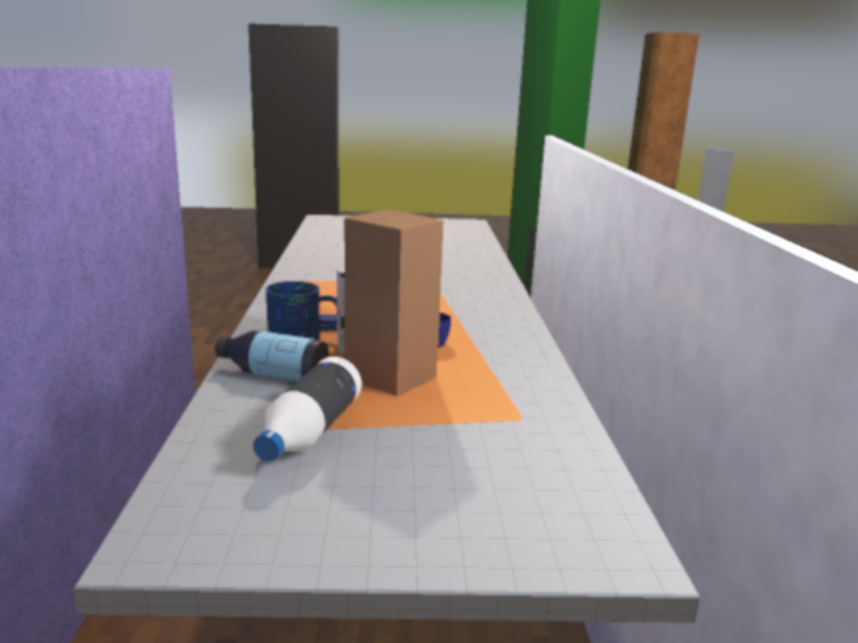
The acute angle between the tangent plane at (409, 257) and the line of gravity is 0°.
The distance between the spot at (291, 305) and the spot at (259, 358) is 13.1 cm.
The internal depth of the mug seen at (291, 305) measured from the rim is 7.6 cm.
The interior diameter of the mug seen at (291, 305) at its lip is 7.3 cm.
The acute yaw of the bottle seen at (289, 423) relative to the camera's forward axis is 16°.
